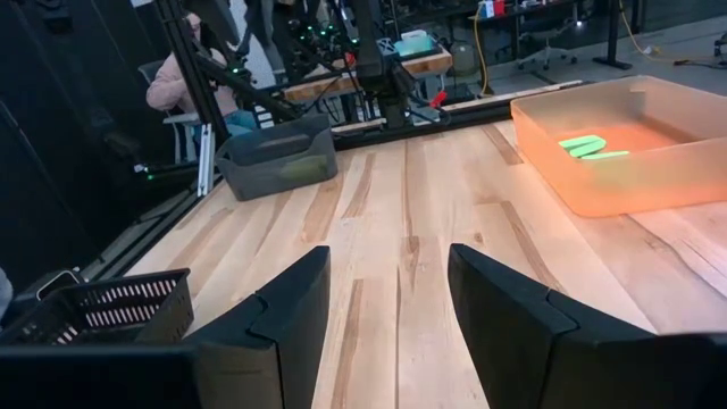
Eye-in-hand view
When the surface at (561,268) and the surface at (649,48) are compared by camera distance, the farther is the surface at (649,48).
Depth-wise, of the surface at (577,52) and the surface at (625,130), the nearer is the surface at (625,130).
Out of the surface at (102,175) and the surface at (375,294), closest to the camera is the surface at (375,294).
The depth of the surface at (107,82) is 2.78m.
As the crow flies, the surface at (107,82) to the surface at (102,175) is 0.71m.
The surface at (561,268) lies at a distance from the surface at (577,52) of about 5.06m.
Straight-line distance, the surface at (649,48) to the surface at (375,294): 5.15m.
